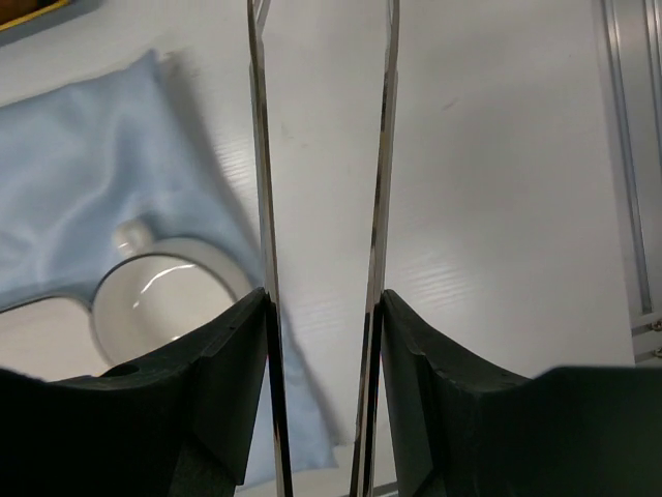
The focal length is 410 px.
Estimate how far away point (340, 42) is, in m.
0.283
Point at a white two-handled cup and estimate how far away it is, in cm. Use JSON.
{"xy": [171, 285], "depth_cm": 30.2}
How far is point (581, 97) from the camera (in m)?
0.299
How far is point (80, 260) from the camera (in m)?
0.304
